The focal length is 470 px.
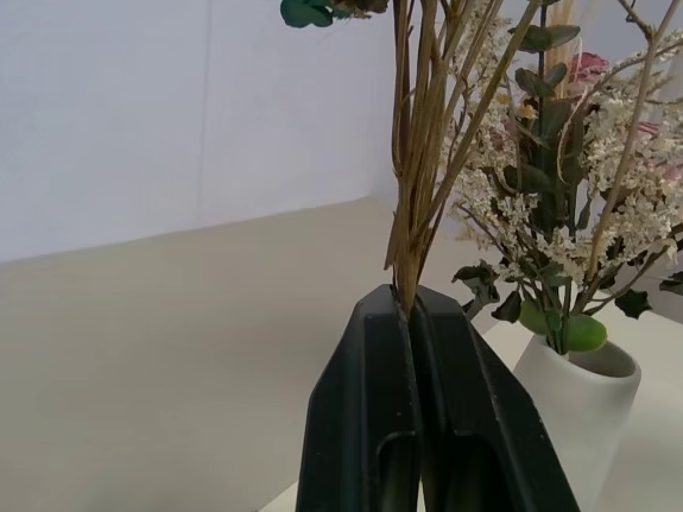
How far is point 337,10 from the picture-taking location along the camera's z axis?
0.101m

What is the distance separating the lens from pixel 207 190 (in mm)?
636

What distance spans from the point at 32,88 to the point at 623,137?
0.490 meters

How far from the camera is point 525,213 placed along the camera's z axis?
20.2 cm

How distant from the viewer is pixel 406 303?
8.5 cm

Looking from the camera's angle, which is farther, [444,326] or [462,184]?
[462,184]

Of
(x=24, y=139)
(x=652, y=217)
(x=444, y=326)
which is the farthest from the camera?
(x=24, y=139)

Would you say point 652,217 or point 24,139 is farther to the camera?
point 24,139

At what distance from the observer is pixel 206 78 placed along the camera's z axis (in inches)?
22.55

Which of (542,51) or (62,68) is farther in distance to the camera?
(62,68)

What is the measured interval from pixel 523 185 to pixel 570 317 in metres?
0.075

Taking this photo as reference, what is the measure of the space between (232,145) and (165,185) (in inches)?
4.27

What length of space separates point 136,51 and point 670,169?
50.7 cm

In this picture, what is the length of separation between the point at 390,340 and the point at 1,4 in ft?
1.633

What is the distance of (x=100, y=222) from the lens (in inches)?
21.17

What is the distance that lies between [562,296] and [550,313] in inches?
0.52

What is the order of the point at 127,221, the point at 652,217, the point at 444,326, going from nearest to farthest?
the point at 444,326
the point at 652,217
the point at 127,221

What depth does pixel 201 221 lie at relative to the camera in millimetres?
646

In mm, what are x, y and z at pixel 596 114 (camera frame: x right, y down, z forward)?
(97, -54, 175)

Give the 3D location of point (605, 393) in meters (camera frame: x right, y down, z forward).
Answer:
(0.132, 0.069, 0.228)

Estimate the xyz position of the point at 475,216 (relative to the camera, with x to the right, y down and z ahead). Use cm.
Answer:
(6.2, -1.8, 21.7)

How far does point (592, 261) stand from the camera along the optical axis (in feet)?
0.641

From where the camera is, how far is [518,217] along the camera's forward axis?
0.204m
